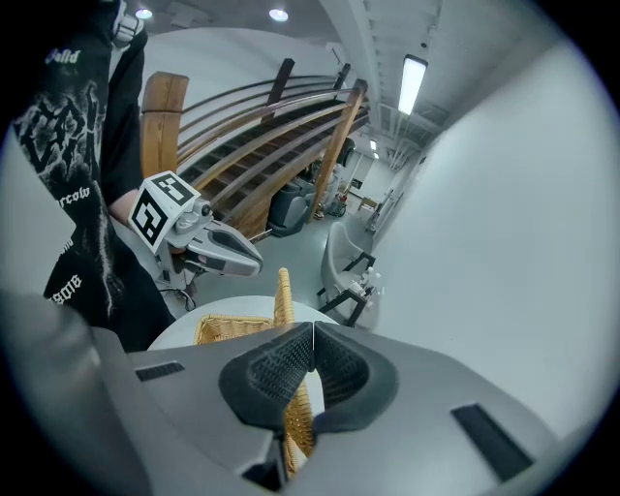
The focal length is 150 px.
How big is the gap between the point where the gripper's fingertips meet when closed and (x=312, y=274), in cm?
169.4

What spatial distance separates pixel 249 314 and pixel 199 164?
248.2 centimetres

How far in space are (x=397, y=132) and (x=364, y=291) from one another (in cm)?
374.1

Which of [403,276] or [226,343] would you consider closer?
[226,343]

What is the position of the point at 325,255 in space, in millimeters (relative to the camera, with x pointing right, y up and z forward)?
(66, -23, 799)

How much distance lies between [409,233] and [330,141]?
5.771ft

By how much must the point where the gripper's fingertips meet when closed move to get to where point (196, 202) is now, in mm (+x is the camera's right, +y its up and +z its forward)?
(-160, 121, 64)

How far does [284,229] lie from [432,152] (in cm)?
250.6

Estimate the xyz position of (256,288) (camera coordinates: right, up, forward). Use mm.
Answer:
(-561, -361, 1355)

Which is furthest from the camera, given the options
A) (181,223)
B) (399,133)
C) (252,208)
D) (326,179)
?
(399,133)

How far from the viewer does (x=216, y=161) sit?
5.435ft

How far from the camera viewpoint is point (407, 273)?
874mm

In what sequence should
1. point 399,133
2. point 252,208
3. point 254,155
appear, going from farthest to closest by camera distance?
1. point 399,133
2. point 254,155
3. point 252,208

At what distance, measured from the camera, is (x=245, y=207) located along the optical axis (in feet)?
4.23

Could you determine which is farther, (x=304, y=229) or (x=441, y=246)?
(x=304, y=229)

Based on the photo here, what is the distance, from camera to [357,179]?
429.9 cm

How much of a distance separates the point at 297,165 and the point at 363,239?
220.8 cm

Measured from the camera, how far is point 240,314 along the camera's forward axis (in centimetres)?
31.0

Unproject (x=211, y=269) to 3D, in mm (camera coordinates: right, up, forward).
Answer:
(-139, -25, 175)

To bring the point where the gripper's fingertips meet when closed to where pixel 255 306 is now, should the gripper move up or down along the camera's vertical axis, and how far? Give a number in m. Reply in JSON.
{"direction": "down", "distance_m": 0.086}

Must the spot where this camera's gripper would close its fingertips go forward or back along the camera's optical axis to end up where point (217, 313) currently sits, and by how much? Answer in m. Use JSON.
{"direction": "forward", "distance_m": 0.180}

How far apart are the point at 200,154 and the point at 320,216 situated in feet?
7.86

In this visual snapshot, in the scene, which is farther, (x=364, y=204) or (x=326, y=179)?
(x=364, y=204)

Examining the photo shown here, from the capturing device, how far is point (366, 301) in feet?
2.21

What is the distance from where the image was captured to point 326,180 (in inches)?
91.47

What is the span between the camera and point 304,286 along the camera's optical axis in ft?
5.23

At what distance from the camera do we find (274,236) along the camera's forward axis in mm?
2044
